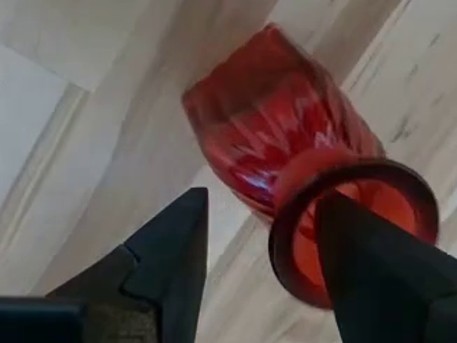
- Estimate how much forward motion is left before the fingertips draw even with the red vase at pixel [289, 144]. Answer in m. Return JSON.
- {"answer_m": 0.016}
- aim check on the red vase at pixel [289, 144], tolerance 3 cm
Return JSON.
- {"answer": true}
